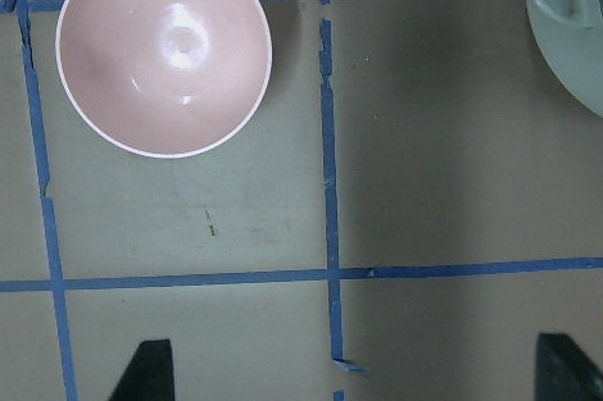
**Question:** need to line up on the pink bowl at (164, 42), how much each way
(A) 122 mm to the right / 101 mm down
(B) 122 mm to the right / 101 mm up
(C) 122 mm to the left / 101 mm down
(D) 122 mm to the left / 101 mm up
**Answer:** D

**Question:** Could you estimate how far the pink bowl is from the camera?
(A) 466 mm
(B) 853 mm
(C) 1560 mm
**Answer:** A

